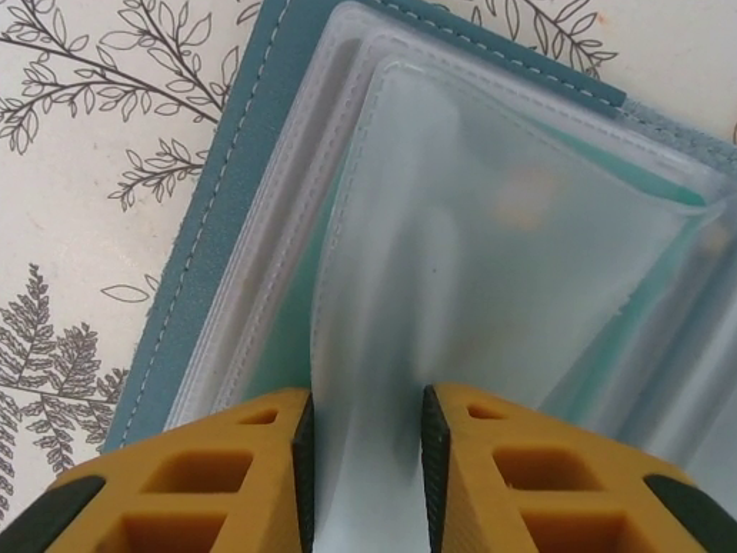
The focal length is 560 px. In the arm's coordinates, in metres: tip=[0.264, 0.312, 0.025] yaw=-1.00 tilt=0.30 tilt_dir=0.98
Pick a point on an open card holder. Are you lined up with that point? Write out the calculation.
Open card holder: pixel (213, 253)
Going straight down, the gripper lands at: (374, 402)
Offset right in the image ~ -0.030 m
Offset up in the image ~ 0.024 m
Image right, in the arm's axes = (cos(yaw), sin(yaw)) = (cos(-1.00), sin(-1.00)) = (0.540, -0.841)
Image up, in the arm's axes = (-sin(yaw), cos(yaw)) = (0.841, 0.540)
Move = offset right * image right + offset up * image up = -0.030 * (0.540, -0.841) + 0.024 * (0.841, 0.540) = (0.004, 0.038) m
New position = tip + move = (0.264, 0.312) + (0.004, 0.038) = (0.268, 0.350) m
Distance to move = sqrt(0.004**2 + 0.038**2) = 0.038 m
Lined up (within 0.02 m)? 0.038 >= 0.02, so no
